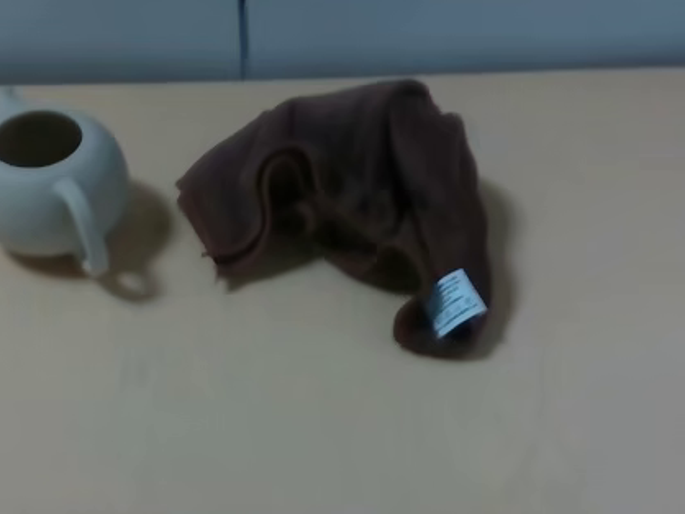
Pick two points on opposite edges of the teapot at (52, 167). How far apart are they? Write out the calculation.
True span ≈ 8.3 cm
Edge pixels: (25, 255), (71, 111)
Span in the image = sqrt((71 - 25)^2 + (255 - 111)^2) = 151 px
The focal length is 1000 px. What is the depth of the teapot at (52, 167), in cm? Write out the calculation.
Depth = focal length * true span / span in the image = 1000 * 8.3 / 151 = 55.0 cm
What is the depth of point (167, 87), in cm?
66.0
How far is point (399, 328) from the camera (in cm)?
50.3
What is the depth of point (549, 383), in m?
0.494
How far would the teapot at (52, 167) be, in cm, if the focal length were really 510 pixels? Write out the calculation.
Depth = focal length * true span / span in the image = 510 * 8.3 / 151 = 28.0 cm
